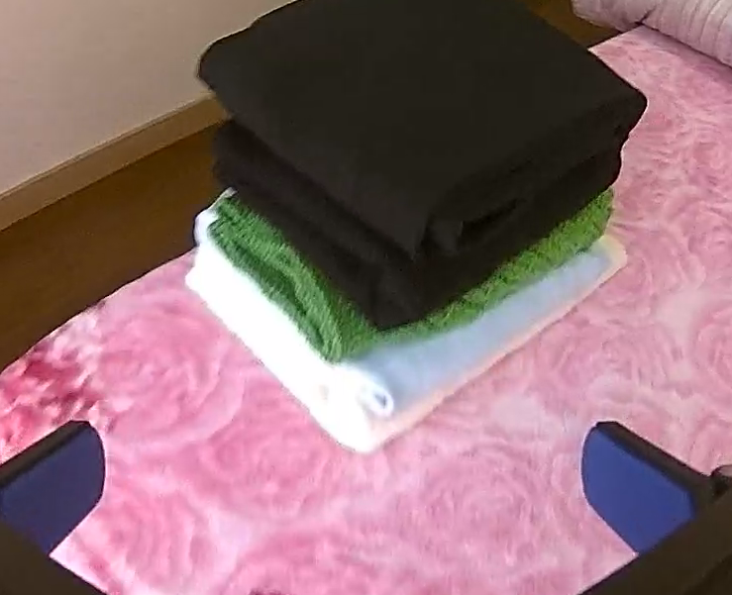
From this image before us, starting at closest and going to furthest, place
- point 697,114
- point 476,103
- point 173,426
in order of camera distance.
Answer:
point 476,103 → point 173,426 → point 697,114

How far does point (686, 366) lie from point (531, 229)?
0.766 ft

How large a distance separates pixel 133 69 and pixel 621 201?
1035 millimetres

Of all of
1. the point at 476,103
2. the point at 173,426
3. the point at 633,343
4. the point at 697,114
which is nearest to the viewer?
the point at 476,103

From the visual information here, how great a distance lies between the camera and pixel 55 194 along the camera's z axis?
1.401 meters

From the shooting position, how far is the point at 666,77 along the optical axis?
83.0 centimetres

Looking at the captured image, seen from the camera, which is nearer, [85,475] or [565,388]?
[85,475]

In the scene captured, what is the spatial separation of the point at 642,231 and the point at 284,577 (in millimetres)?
456

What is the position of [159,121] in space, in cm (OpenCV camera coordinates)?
(-43.0, -36.5, 148.6)

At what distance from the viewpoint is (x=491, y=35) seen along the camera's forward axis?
0.467 m

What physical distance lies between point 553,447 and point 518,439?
0.027 m

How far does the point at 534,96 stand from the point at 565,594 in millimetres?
315

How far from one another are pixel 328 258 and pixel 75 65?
3.468 feet

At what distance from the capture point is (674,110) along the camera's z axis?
79.1 centimetres

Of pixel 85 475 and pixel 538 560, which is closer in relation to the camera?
pixel 85 475

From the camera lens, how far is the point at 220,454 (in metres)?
0.488

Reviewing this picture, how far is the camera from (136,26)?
1299 millimetres

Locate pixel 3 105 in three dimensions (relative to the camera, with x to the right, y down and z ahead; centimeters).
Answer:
(-65.4, -33.9, 120.0)

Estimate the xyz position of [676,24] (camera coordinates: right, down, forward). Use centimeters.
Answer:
(39.7, -34.2, 84.6)

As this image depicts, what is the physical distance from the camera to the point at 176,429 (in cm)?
49.6

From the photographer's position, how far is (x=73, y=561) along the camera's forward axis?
0.430 meters

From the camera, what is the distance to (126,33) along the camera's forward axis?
4.244 feet

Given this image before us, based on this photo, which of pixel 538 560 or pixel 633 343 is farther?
pixel 633 343
